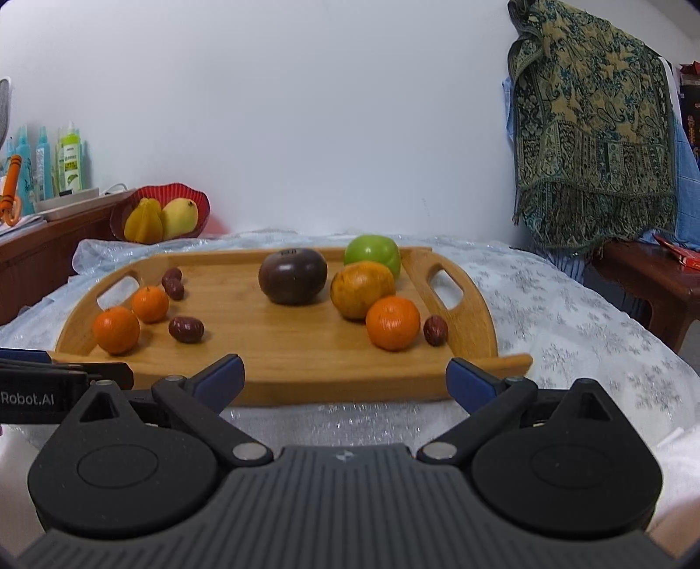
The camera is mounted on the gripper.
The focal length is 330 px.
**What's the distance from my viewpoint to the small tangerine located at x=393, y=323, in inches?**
8.8

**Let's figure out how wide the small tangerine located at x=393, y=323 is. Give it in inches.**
1.5

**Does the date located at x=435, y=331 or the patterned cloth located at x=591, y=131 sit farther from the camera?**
patterned cloth

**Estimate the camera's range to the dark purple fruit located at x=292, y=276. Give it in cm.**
28.4

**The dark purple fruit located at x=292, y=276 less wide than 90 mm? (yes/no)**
Yes

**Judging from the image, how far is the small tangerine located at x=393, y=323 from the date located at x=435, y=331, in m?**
0.035

